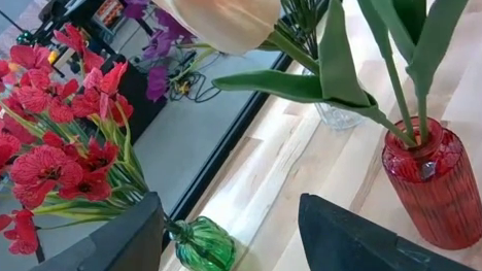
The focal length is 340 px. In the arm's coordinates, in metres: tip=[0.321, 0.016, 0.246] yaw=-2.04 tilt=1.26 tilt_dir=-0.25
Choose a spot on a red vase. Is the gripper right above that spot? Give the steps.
Red vase: at (428, 170)
Where the gripper would land: below the image
Error right in the image ≈ 0.078 m
Error up in the image ≈ 0.090 m
Image right, in the arm's axes = (cos(yaw), sin(yaw)) = (cos(-2.04), sin(-2.04)) = (-0.452, -0.892)
Image up, in the arm's axes = (-sin(yaw), cos(yaw)) = (0.892, -0.452)
Move = error right × image right + error up × image up = 0.078 × (-0.452, -0.892) + 0.090 × (0.892, -0.452) = (0.045, -0.110) m
New position = tip + move = (0.321, 0.016) + (0.045, -0.110) = (0.366, -0.094) m
Length of the move = √(0.045² + (-0.110)²) = 0.119 m
Lined up (within 0.02 m)? 0.119 ≥ 0.02, so no
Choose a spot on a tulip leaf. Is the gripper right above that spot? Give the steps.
Tulip leaf: at (339, 82)
Where the gripper would land: below the image
Error right in the image ≈ 0.048 m
Error up in the image ≈ 0.066 m
Image right, in the arm's axes = (cos(yaw), sin(yaw)) = (cos(-2.04), sin(-2.04)) = (-0.452, -0.892)
Image up, in the arm's axes = (-sin(yaw), cos(yaw)) = (0.892, -0.452)
Move = error right × image right + error up × image up = 0.048 × (-0.452, -0.892) + 0.066 × (0.892, -0.452) = (0.037, -0.073) m
New position = tip + move = (0.321, 0.016) + (0.037, -0.073) = (0.358, -0.057) m
Length of the move = √(0.037² + (-0.073)²) = 0.082 m
Lined up (within 0.02 m)? 0.082 ≥ 0.02, so no
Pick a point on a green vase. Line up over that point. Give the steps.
Green vase: at (204, 242)
Where the gripper would land: below the image
Error right in the image ≈ -0.160 m
Error up in the image ≈ 0.160 m
Image right, in the arm's axes = (cos(yaw), sin(yaw)) = (cos(-2.04), sin(-2.04)) = (-0.452, -0.892)
Image up, in the arm's axes = (-sin(yaw), cos(yaw)) = (0.892, -0.452)
Move = error right × image right + error up × image up = -0.160 × (-0.452, -0.892) + 0.160 × (0.892, -0.452) = (0.215, 0.070) m
New position = tip + move = (0.321, 0.016) + (0.215, 0.070) = (0.536, 0.086) m
Length of the move = √(0.215² + 0.070²) = 0.226 m
Lined up already (within 0.02 m)? 0.226 ≥ 0.02, so no
